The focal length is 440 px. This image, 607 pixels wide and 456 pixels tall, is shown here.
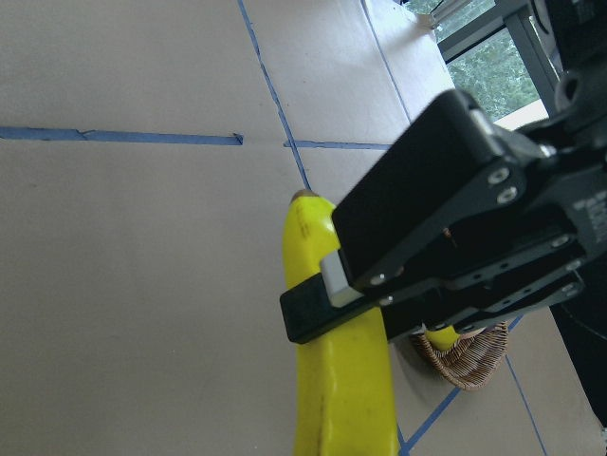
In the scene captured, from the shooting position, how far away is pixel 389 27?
3.275ft

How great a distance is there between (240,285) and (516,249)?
1.058 feet

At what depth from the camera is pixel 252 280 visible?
1.434 feet

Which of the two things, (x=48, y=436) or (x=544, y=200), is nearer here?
(x=544, y=200)

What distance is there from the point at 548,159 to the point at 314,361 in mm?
105

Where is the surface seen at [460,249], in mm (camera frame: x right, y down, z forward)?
(49, 6, 138)

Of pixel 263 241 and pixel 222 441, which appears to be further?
pixel 263 241

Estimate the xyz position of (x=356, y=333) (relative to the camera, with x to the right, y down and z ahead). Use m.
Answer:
(0.020, 0.040, 0.169)

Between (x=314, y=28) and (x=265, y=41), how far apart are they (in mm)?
157

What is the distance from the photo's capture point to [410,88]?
956 millimetres

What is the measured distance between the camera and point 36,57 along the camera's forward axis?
354 millimetres

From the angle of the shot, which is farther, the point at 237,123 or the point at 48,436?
the point at 237,123

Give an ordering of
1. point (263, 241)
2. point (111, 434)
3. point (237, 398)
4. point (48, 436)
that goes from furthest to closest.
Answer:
point (263, 241)
point (237, 398)
point (111, 434)
point (48, 436)

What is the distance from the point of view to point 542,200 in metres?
0.12

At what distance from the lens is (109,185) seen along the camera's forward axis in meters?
0.36

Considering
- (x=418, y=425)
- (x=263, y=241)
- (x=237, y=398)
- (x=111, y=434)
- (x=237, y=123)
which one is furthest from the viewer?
(x=418, y=425)

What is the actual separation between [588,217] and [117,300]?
1.010 feet

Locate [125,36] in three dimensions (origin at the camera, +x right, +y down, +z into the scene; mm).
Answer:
(-174, -189, 429)

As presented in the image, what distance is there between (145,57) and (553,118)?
0.41m

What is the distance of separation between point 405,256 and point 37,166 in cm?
30.7

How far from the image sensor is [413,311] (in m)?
0.18

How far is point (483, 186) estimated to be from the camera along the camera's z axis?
102 millimetres

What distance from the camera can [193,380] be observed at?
0.35m
